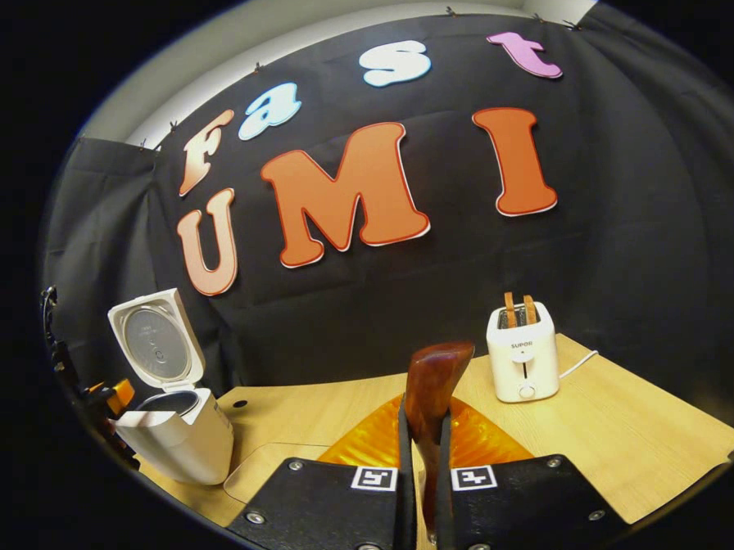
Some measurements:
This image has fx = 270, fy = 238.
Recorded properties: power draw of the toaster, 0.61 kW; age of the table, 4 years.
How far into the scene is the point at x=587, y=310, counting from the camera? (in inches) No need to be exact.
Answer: ~19 in
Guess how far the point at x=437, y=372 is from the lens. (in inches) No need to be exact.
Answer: ~4 in
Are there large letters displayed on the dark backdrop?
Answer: Yes, large letters are displayed on the dark backdrop.
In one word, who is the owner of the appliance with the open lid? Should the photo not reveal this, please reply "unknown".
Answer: Unknown
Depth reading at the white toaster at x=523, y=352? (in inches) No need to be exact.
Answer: ~14 in
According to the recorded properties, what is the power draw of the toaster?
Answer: 0.61 kW
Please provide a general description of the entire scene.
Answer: The wide-angle view shows a pale wooden table in front of a black curtain decorated with large colourful letters. A white appliance with its lid open stands on the left, and a white toaster stands on the right. In the foreground, a gripper with black plates and orange fingers holds a reddish-brown wooden object.
